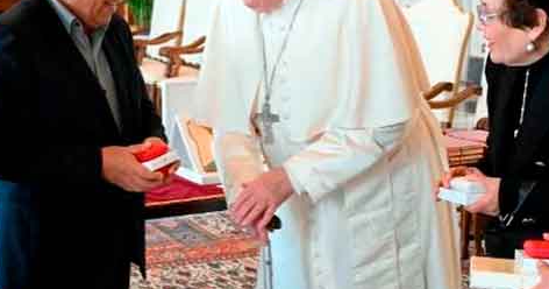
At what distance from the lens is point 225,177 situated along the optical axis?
276cm

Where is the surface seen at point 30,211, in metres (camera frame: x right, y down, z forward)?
(-0.56, 0.15, 2.53)

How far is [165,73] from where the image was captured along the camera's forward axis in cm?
765

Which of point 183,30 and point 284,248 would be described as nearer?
point 284,248

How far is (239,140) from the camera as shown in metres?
2.79

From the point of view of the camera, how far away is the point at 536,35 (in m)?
2.31

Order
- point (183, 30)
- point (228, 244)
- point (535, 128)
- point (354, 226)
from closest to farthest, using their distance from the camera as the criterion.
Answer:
point (535, 128) → point (354, 226) → point (228, 244) → point (183, 30)

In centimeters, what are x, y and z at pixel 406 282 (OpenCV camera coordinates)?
(33, 35, 281)

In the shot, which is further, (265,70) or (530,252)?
(265,70)

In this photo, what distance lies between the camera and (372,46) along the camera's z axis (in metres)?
2.65

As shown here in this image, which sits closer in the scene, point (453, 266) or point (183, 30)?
point (453, 266)

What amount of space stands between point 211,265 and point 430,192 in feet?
7.98

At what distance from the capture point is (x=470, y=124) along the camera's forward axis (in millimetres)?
8192

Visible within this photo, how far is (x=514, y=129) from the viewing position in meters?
2.43

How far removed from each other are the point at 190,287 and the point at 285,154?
2115mm

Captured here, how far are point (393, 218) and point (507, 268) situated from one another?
2.81ft

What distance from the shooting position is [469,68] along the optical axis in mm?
9187

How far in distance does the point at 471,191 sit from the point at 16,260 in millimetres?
1034

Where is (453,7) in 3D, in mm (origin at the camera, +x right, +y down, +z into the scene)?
(924, -708, 5740)

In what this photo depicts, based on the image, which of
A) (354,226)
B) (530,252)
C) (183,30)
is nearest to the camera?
(530,252)

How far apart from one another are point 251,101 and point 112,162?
45 centimetres

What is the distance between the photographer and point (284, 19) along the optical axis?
2707 millimetres

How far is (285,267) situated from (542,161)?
0.81m
